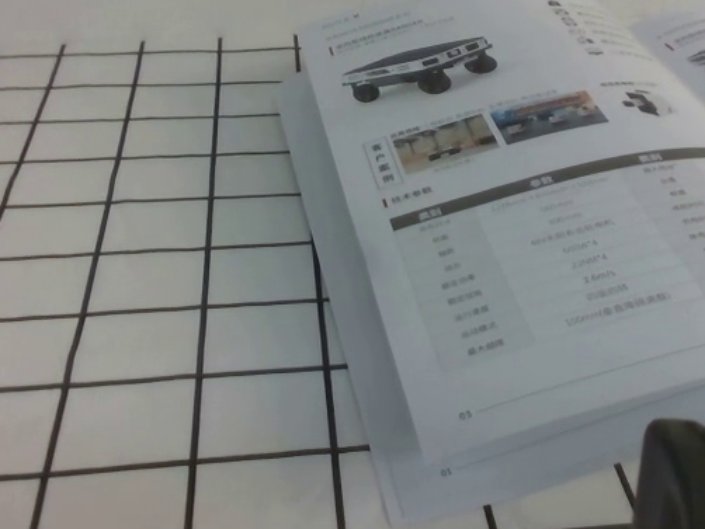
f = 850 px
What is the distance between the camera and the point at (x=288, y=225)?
about 0.410 m
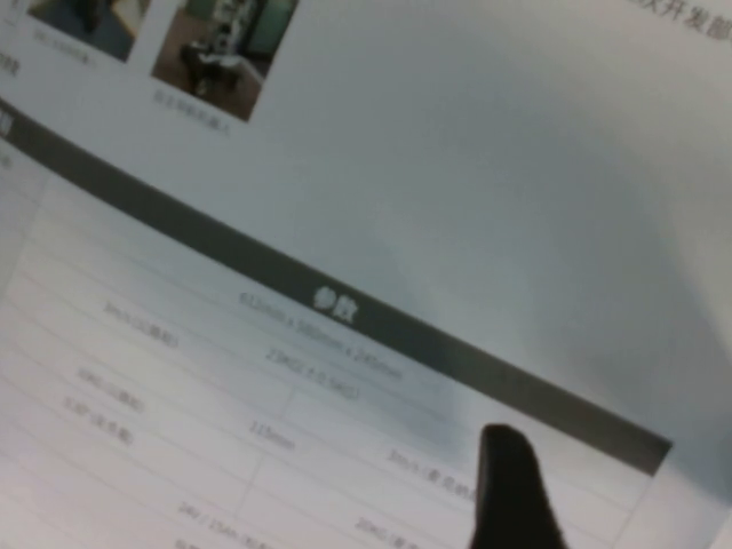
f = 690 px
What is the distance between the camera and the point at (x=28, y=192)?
about 0.176 m
